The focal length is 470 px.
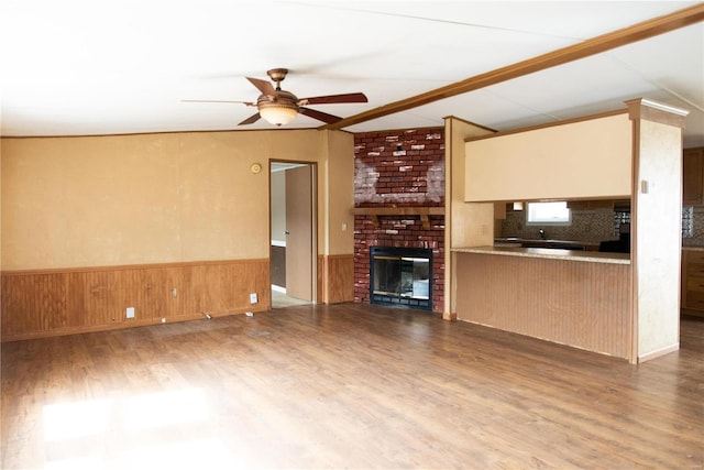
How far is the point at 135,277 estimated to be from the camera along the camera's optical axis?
5258mm

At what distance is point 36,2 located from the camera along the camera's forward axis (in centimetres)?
204

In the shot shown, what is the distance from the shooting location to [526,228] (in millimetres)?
7992

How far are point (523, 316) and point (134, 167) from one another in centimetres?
450

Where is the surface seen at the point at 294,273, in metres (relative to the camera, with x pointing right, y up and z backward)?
(-0.87, -0.58, -7.07)

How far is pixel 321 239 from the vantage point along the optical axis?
655 centimetres

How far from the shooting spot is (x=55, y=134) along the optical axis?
15.7 feet

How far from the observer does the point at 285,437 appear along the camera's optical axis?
258 cm

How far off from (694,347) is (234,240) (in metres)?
5.01

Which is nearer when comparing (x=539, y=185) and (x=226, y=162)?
(x=539, y=185)

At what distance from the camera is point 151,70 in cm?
314

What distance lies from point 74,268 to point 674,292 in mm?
5891

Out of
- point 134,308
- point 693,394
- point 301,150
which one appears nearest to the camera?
point 693,394

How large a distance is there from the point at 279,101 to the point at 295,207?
3.67m

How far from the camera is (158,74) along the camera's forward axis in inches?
127

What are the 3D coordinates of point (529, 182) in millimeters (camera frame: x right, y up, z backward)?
(1814, 539, -4770)

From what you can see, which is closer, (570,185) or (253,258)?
(570,185)

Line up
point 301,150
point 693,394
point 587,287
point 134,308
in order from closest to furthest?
point 693,394
point 587,287
point 134,308
point 301,150

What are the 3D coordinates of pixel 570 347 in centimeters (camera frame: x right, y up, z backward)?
(202, -104, -431)

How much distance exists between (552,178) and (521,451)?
9.54 ft

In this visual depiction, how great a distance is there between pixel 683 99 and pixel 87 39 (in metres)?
4.83

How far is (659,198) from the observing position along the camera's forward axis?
4.01 meters
